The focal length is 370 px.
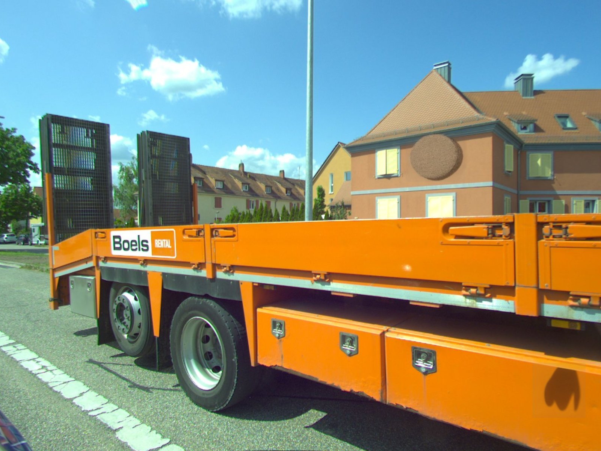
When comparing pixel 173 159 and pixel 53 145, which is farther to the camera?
pixel 173 159

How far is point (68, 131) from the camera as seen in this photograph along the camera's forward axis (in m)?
5.61

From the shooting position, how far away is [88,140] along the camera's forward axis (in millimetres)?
5736

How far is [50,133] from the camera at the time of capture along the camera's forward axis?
5.32 m

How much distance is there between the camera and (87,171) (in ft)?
18.6

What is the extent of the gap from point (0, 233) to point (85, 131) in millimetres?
79173

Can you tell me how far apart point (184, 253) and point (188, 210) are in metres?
4.16

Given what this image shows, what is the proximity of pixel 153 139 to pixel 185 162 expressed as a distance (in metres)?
0.73

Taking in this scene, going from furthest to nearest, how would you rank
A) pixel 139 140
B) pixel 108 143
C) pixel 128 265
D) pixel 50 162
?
pixel 139 140, pixel 108 143, pixel 50 162, pixel 128 265

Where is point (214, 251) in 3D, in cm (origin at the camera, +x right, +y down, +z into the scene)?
(-67, 20, 286)

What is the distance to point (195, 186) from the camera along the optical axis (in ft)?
23.3

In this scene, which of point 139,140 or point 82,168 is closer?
point 82,168

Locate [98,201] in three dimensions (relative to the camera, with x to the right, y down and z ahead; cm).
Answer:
(-318, -36, 577)

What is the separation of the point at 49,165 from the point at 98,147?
0.80m

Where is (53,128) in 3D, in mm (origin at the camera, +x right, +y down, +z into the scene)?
(-3601, -1370, 5300)

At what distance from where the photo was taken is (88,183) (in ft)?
18.8

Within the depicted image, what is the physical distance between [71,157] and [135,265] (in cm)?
289

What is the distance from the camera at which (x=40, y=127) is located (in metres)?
5.44

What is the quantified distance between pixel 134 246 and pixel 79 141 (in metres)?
2.95

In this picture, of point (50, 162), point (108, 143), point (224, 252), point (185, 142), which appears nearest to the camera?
point (224, 252)

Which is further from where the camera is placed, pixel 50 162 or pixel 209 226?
pixel 50 162

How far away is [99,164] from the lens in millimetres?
5837

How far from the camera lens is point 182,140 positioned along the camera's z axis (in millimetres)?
6992
